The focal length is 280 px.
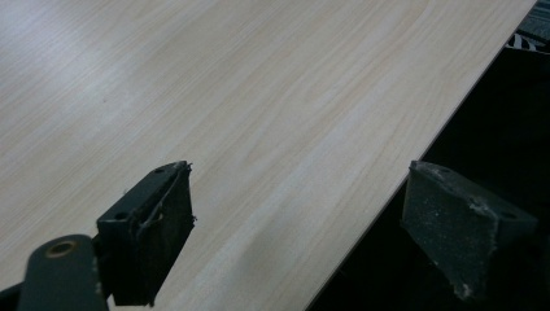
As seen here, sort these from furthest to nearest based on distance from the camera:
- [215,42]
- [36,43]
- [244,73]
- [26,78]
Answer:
[36,43] → [26,78] → [215,42] → [244,73]

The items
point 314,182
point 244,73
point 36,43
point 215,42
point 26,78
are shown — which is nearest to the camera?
point 314,182

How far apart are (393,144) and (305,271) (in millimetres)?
72

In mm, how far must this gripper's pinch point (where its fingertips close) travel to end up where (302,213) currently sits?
25

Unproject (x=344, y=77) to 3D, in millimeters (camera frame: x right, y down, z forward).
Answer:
(40, -45, 160)

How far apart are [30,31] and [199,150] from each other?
244mm

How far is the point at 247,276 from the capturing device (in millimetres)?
119

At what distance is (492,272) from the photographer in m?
0.061

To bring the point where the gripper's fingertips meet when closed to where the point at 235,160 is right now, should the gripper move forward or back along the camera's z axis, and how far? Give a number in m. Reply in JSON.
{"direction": "forward", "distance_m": 0.036}

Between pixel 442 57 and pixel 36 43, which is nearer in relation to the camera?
pixel 442 57

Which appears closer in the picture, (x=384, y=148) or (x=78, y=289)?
(x=78, y=289)

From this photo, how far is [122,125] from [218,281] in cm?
11.9

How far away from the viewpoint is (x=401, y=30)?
16.9 cm

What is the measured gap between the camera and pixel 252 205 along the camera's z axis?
0.134 metres

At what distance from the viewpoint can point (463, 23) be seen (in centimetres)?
16.1

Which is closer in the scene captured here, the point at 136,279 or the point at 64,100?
the point at 136,279

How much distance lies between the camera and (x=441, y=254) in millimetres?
76

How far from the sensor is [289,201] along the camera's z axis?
0.131 metres

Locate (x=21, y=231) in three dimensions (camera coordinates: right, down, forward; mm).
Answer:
(-140, 42, 155)

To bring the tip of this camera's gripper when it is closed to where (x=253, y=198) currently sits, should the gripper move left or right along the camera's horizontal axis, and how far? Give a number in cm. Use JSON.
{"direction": "left", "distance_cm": 2.0}

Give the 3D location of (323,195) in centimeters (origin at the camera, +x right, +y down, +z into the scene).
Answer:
(2.3, 1.8, 13.0)

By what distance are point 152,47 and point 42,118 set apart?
9.3 centimetres

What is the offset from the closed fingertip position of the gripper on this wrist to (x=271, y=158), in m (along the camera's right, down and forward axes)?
(-0.012, -0.005, 0.032)

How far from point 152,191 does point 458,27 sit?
18.3cm

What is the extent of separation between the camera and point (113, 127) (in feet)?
0.586

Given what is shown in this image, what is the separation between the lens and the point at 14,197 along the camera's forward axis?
0.549 feet

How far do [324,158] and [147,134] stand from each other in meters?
0.108
